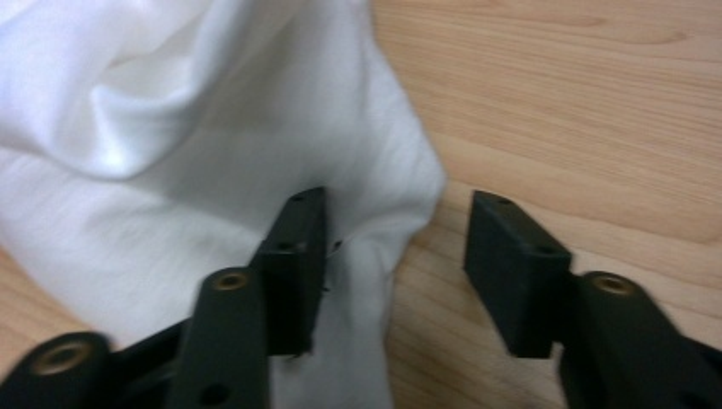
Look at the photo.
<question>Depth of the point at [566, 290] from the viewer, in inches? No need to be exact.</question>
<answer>3 inches</answer>
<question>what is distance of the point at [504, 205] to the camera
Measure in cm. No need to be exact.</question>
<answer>9 centimetres</answer>
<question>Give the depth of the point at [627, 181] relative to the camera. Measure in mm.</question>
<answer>130 millimetres</answer>
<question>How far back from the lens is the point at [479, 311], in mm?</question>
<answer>110 millimetres</answer>
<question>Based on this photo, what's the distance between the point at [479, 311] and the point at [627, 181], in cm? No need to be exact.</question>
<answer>7 centimetres</answer>
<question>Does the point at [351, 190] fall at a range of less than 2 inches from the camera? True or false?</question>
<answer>False</answer>
